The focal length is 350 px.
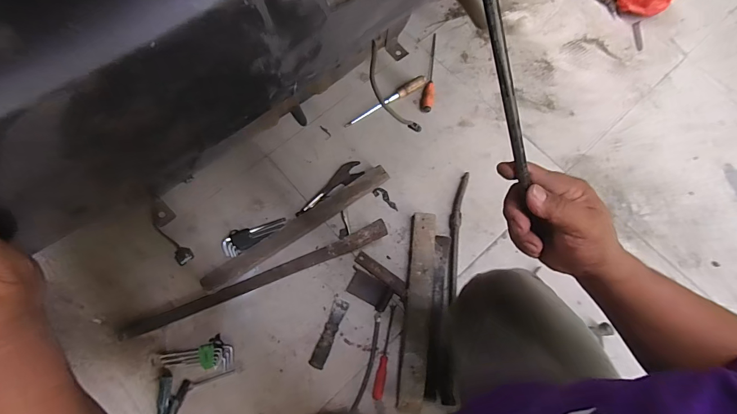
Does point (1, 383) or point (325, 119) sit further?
point (325, 119)

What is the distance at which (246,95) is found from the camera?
310 millimetres

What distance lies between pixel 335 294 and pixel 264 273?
189mm

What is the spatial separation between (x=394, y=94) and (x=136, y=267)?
0.815 m

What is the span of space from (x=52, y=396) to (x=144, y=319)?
67.1 cm

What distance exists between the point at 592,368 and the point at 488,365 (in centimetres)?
14.0

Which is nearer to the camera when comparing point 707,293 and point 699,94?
point 707,293

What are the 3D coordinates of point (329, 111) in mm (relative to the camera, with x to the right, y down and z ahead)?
(-114, -279, 1021)

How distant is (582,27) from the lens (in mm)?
1111

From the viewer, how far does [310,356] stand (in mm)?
828

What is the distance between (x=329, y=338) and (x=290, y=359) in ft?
0.347

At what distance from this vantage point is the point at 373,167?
0.959 m

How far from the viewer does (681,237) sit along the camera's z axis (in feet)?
2.993

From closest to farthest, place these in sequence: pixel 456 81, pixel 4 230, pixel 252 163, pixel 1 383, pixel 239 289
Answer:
pixel 1 383, pixel 4 230, pixel 239 289, pixel 252 163, pixel 456 81

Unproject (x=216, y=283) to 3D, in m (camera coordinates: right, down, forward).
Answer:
(-0.375, 0.189, 0.867)

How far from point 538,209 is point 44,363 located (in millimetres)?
413

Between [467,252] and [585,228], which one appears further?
[467,252]

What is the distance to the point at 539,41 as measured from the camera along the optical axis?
110.3 cm

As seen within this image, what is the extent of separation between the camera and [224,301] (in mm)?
857

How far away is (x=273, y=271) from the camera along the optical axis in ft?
2.905

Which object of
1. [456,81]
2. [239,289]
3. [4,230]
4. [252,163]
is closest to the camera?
[4,230]

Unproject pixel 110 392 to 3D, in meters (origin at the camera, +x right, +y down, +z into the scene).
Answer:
(-0.572, 0.412, 0.778)

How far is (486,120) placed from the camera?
1013 millimetres
